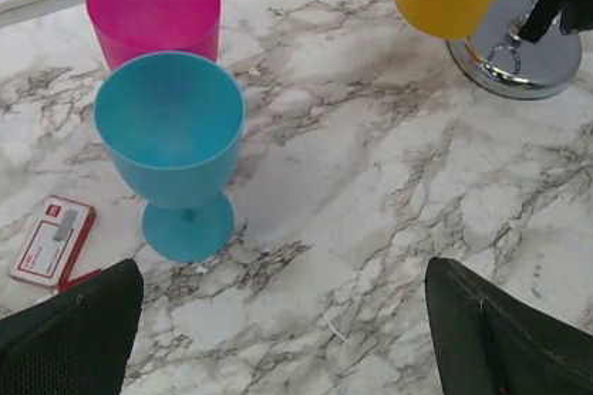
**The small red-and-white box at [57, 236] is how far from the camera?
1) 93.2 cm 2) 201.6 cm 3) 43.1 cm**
3)

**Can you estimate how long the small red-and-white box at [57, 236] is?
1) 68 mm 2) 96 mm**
1)

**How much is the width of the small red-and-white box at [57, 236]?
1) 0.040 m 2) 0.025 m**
1)

